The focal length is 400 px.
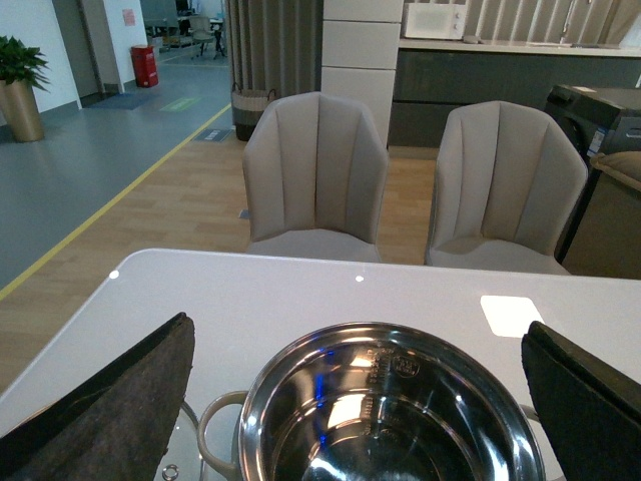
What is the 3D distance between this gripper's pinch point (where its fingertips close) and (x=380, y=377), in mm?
346

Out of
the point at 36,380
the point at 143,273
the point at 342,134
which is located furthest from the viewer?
the point at 342,134

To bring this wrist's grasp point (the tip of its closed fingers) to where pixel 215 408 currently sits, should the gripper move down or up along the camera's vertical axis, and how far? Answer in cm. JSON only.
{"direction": "down", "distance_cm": 12.5}

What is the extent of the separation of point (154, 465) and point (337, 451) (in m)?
0.37

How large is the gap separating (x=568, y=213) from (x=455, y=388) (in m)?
1.08

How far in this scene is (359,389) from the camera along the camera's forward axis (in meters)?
0.43

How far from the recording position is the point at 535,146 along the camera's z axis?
4.005ft

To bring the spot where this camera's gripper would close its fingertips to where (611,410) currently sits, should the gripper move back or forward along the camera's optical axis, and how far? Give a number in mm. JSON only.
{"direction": "back", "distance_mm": 29}

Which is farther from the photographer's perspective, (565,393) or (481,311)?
(481,311)

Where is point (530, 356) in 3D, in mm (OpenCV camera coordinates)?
(52, 27, 97)

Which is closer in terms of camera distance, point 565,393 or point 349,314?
point 565,393

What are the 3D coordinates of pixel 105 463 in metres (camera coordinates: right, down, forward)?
(-0.036, 0.036, 0.066)

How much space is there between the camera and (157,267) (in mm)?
759

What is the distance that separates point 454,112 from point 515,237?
49.0 cm

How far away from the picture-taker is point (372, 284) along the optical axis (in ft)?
2.41

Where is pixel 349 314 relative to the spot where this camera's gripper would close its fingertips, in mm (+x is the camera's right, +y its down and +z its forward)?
(40, 92, 562)

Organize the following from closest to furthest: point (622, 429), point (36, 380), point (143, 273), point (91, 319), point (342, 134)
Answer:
point (622, 429) < point (36, 380) < point (91, 319) < point (143, 273) < point (342, 134)

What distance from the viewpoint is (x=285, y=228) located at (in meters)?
1.48

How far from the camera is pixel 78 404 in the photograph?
0.07 metres

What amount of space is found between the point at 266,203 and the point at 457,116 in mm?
669

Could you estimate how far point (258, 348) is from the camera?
0.59 m

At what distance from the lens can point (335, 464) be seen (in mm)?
402

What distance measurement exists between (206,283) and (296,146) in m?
0.75

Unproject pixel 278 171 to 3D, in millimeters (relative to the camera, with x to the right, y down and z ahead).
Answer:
(-139, -252, 1367)

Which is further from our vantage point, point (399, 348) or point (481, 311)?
point (481, 311)

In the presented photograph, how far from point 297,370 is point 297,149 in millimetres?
1065

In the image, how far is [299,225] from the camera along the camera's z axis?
1478 millimetres
